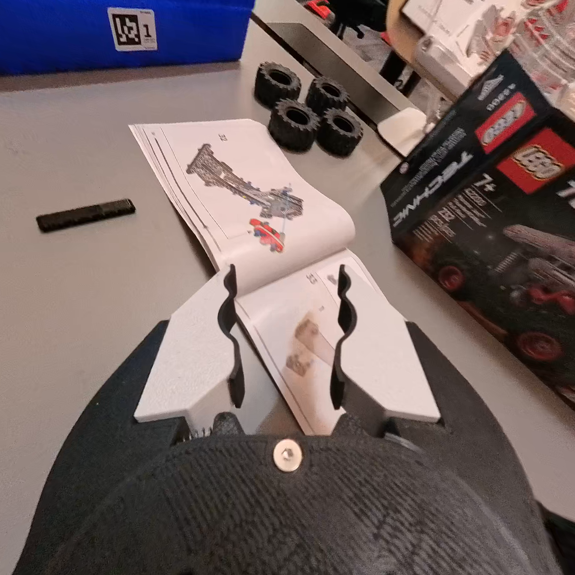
What's the z-distance of the square marker sticker located at (x=132, y=29) from the camera? Roughly is fine. 22cm
At what distance from the camera does the open instruction booklet located at (x=249, y=186) appear? Roughly is fine. 22cm
Using depth, how far is the square marker sticker located at (x=132, y=29) from the surface at (x=302, y=204)? Roughly is fine. 23cm
whats closer to the camera the grey table located at (x=78, y=295) or the surface at (x=302, y=204) the grey table located at (x=78, y=295)
Compared with the surface at (x=466, y=272), is the surface at (x=1, y=227) closer to the camera? (yes/no) yes
How distant is the grey table located at (x=78, y=295) from the black lego beam located at (x=85, y=214)? Roughly is fine. 6cm
What's the depth of the black lego beam located at (x=85, y=214) in this frame? Roughly is fine. 16cm
How big is the depth gap between the surface at (x=451, y=180) and the surface at (x=96, y=387)? Roughly is fine. 7cm
